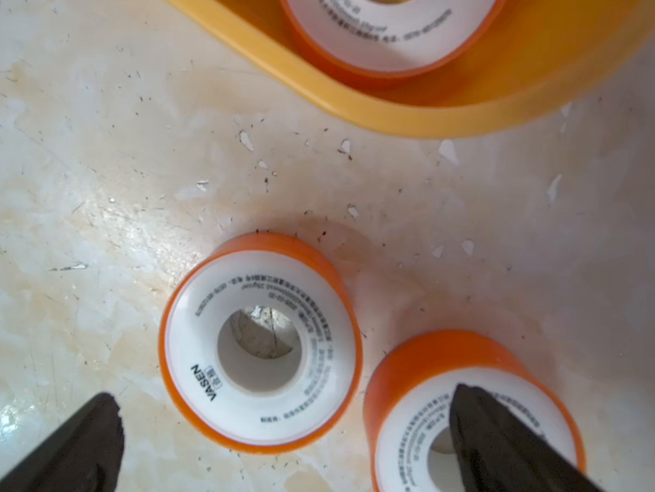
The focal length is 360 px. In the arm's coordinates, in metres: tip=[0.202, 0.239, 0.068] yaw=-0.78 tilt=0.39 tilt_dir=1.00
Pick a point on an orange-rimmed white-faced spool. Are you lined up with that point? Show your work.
Orange-rimmed white-faced spool: at (258, 405)
Where the gripper would land: (300, 350)
Offset right in the picture ≈ -0.015 m
Offset up in the picture ≈ -0.020 m
Picture right, in the arm's axes = (cos(yaw), sin(yaw)) = (cos(-0.78), sin(-0.78)) = (0.711, -0.703)
Picture up, in the arm's axes = (-sin(yaw), cos(yaw)) = (0.703, 0.711)
Move = offset right · picture right + offset up · picture up = -0.015 · (0.711, -0.703) + (-0.020) · (0.703, 0.711) = (-0.025, -0.004) m
New position = tip + move = (0.202, 0.239) + (-0.025, -0.004) = (0.177, 0.235) m
Length of the move = √((-0.025)² + (-0.004)²) = 0.025 m
Lined up (within 0.02 m)? 0.025 ≥ 0.02, so no
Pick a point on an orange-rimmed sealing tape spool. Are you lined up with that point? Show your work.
Orange-rimmed sealing tape spool: at (373, 42)
Where the gripper would land: (300, 350)
Offset right in the picture ≈ 0.022 m
Offset up in the picture ≈ 0.095 m
Picture right, in the arm's axes = (cos(yaw), sin(yaw)) = (cos(-0.78), sin(-0.78)) = (0.711, -0.703)
Picture up, in the arm's axes = (-sin(yaw), cos(yaw)) = (0.703, 0.711)
Move = offset right · picture right + offset up · picture up = 0.022 · (0.711, -0.703) + 0.095 · (0.703, 0.711) = (0.082, 0.052) m
New position = tip + move = (0.202, 0.239) + (0.082, 0.052) = (0.284, 0.291) m
Length of the move = √(0.082² + 0.052²) = 0.097 m
Lined up (within 0.02 m)? 0.097 ≥ 0.02, so no
